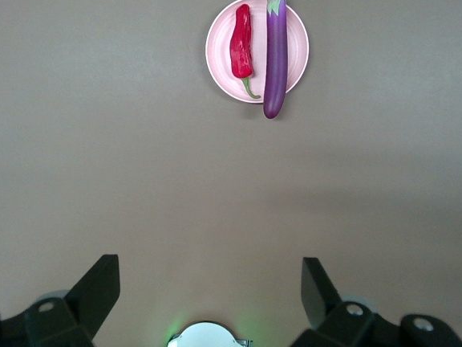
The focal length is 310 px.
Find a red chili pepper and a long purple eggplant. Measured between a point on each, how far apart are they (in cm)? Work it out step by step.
Red chili pepper: pixel (241, 57), depth ≈ 58.5 cm
Long purple eggplant: pixel (277, 73), depth ≈ 56.9 cm
Difference in the image plane ≈ 7.4 cm
Depth difference = 58.5 − 56.9 = 1.6 cm
Total distance = √(difference in the image plane² + depth difference²) = √(7.4² + 1.6²) = 7.6 cm
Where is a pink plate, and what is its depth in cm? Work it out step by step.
Pixel: (221, 30)
Edge pixels: (235, 98), (236, 0)
Size in the image = √((236 − 235)² + (98 − 0)²) = 98 px
Actual size ≈ 18.1 cm
Distance from the camera = focal length × actual size / size in the image = 310 × 18.1 / 98 = 57.3 cm
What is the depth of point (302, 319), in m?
0.724
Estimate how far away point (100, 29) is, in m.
0.625
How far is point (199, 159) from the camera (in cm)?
66.6
